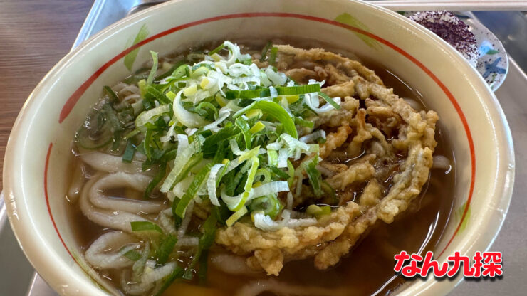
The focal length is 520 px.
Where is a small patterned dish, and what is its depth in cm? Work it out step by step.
Position in the image: (486, 51)
Edges: (456, 13), (504, 80)
Apparent size = sqrt((504 - 456)**2 + (80 - 13)**2) = 82 px
True size ~ 4.8 cm
Depth = focal length * true size / apparent size = 520 * 4.8 / 82 = 30.4 cm
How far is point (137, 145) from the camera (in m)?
0.224
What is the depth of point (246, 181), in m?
0.189
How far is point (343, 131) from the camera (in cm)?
21.6
